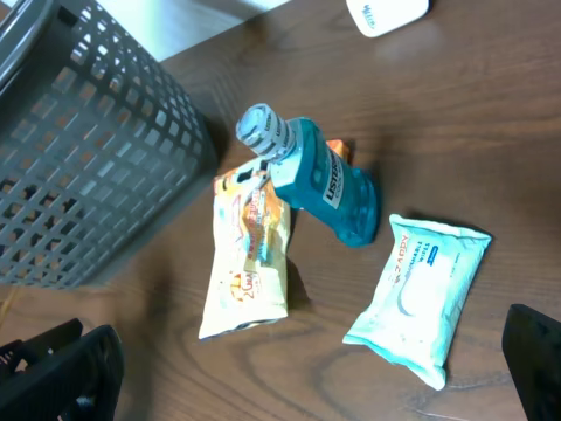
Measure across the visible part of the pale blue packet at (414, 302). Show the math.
True span ≈ 11.8 cm
Opposite edges: (394, 363), (440, 224)
Apparent span = √((440 − 394)² + (363 − 224)²) = 146 px
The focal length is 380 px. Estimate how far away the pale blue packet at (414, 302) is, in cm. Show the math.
Depth = focal length × true span / apparent span = 380 × 11.8 / 146 = 30.7 cm
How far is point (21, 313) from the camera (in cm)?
74.4
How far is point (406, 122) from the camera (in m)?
0.405
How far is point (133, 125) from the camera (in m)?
0.438
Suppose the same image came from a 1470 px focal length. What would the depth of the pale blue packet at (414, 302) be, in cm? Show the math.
Depth = focal length × true span / apparent span = 1470 × 11.8 / 146 = 118.8 cm
